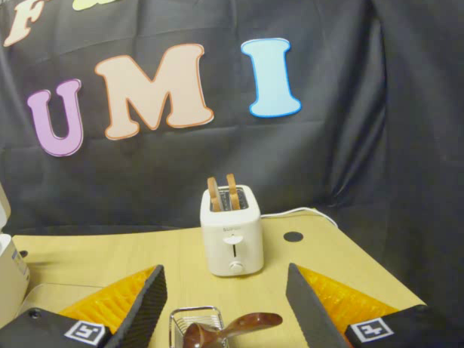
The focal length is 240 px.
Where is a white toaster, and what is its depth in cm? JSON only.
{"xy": [230, 226], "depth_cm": 45.1}
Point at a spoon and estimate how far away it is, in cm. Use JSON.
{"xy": [203, 337], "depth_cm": 23.3}
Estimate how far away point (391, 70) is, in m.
0.628
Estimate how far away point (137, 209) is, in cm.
80.1
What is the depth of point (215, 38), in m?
0.666
